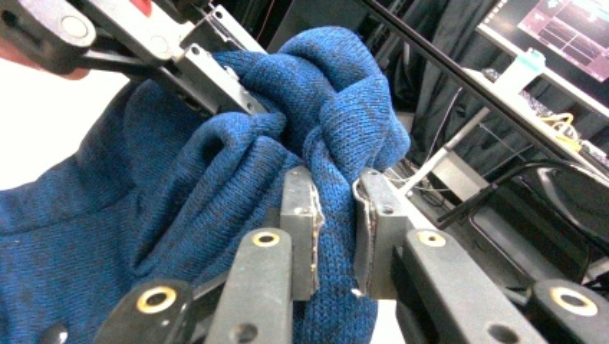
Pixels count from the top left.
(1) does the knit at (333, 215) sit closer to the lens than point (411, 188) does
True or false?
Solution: True
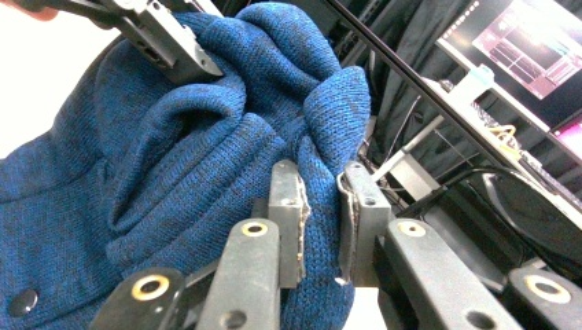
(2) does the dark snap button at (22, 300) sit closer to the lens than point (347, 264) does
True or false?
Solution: False
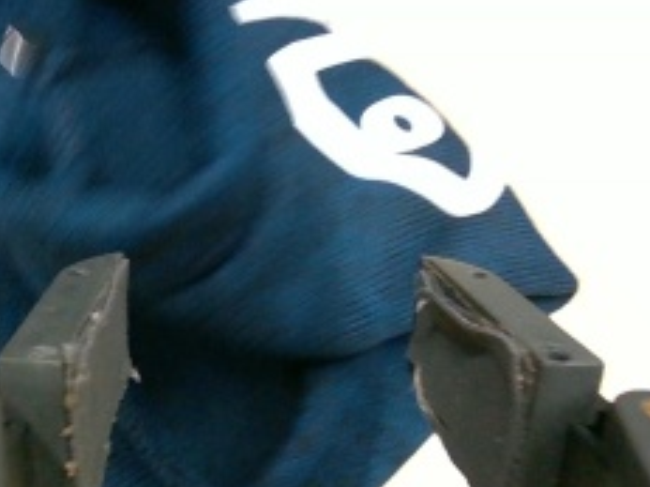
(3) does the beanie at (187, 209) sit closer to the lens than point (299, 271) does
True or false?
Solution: True
